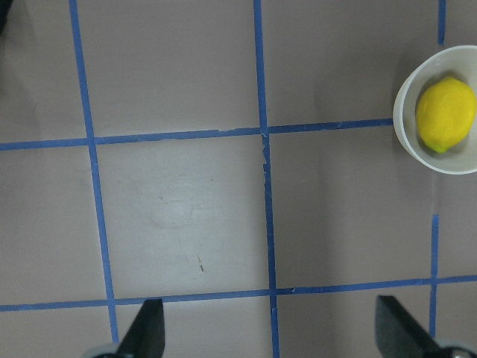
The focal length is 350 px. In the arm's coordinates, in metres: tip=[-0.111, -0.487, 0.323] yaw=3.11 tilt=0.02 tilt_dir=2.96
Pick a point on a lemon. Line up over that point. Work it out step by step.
Lemon: at (446, 106)
Spot straight below the gripper: (246, 194)
Error right in the picture ≈ 0.242 m
Error up in the picture ≈ 0.112 m
Picture right, in the arm's axes = (cos(yaw), sin(yaw)) = (cos(3.11), sin(3.11)) = (-1.000, 0.032)
Picture up, in the arm's axes = (-sin(yaw), cos(yaw)) = (-0.032, -1.000)
Move = error right × picture right + error up × picture up = 0.242 × (-1.000, 0.032) + 0.112 × (-0.032, -1.000) = (-0.246, -0.104) m
New position = tip + move = (-0.111, -0.487) + (-0.246, -0.104) = (-0.357, -0.591) m
Distance to move = √((-0.246)² + (-0.104)²) = 0.267 m
Lined up before moving (within 0.02 m)? 0.267 ≥ 0.02, so no
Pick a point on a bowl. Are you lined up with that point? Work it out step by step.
Bowl: at (456, 61)
Spot straight below the gripper: (246, 194)
Error right in the picture ≈ 0.263 m
Error up in the picture ≈ 0.168 m
Picture right, in the arm's axes = (cos(yaw), sin(yaw)) = (cos(3.11), sin(3.11)) = (-1.000, 0.032)
Picture up, in the arm's axes = (-sin(yaw), cos(yaw)) = (-0.032, -1.000)
Move = error right × picture right + error up × picture up = 0.263 × (-1.000, 0.032) + 0.168 × (-0.032, -1.000) = (-0.268, -0.160) m
New position = tip + move = (-0.111, -0.487) + (-0.268, -0.160) = (-0.379, -0.647) m
Distance to move = √((-0.268)² + (-0.160)²) = 0.312 m
Lined up (within 0.02 m)? 0.312 ≥ 0.02, so no
